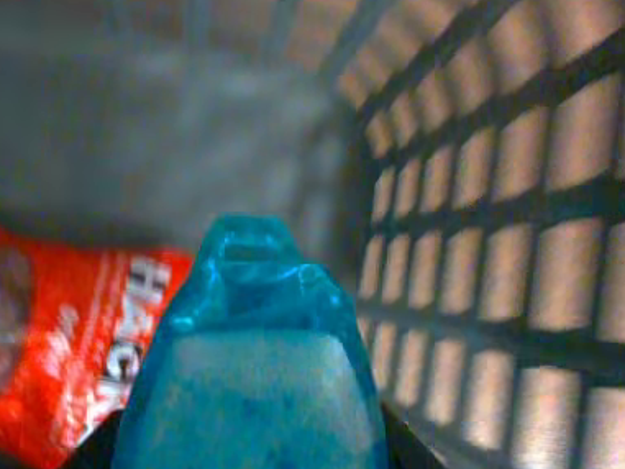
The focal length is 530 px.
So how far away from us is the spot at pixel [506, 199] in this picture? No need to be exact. It's roughly 17 centimetres from the lens.
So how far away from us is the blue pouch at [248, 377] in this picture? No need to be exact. It's roughly 7 centimetres from the lens.
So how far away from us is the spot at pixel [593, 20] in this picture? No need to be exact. It's roughly 14 centimetres from the lens.
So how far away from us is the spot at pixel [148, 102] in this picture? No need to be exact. It's roughly 25 centimetres from the lens.
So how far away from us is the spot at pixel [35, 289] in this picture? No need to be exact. It's roughly 21 centimetres from the lens.
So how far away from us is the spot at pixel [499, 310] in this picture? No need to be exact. It's roughly 16 centimetres from the lens.
